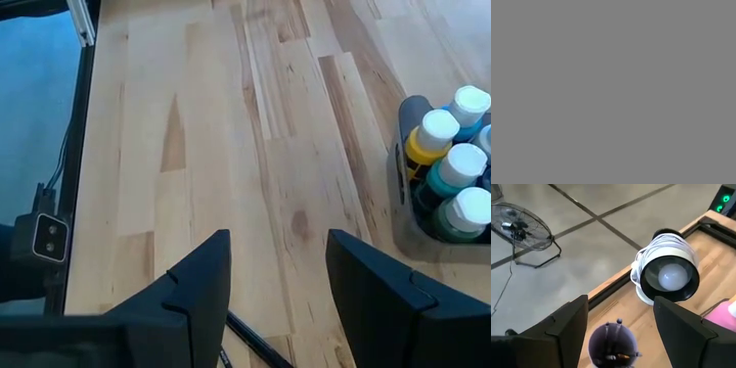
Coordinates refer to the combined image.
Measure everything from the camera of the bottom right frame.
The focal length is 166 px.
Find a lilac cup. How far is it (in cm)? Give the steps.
Location: (613, 346)
Endpoints: (589, 355), (634, 339)
Size in pixels = √((634 − 589)² + (355 − 339)²) = 48 px
Actual size ≈ 7.7 cm
Distance = focal length × actual size / size in pixels = 166 × 7.7 / 48 = 26.6 cm
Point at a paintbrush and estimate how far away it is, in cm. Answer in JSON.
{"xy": [622, 356], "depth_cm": 24.7}
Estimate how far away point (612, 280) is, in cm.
48.4
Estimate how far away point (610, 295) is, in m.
0.459
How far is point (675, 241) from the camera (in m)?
0.351
